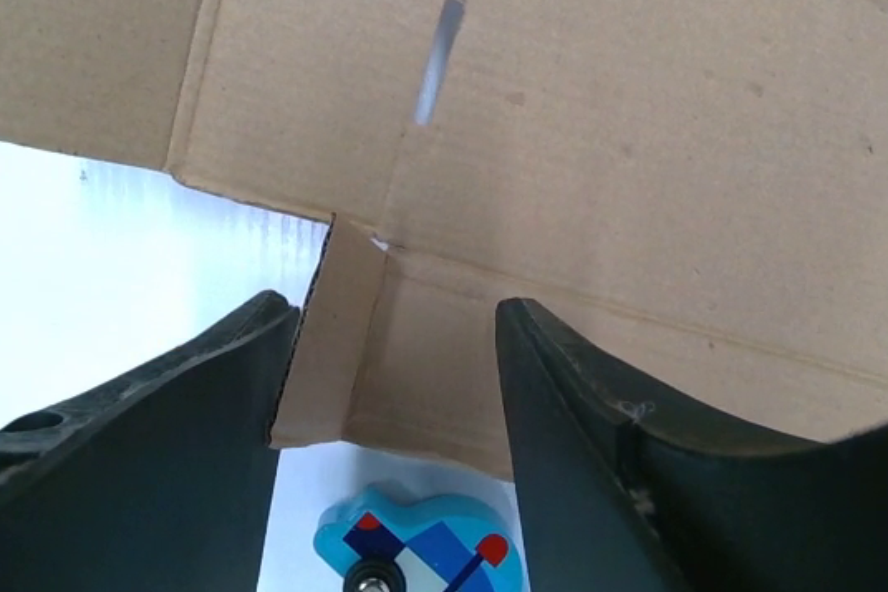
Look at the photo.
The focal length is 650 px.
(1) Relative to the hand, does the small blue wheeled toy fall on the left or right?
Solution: Right
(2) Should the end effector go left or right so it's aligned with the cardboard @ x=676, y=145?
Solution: Right
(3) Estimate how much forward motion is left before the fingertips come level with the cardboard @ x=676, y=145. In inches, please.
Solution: 1.5in
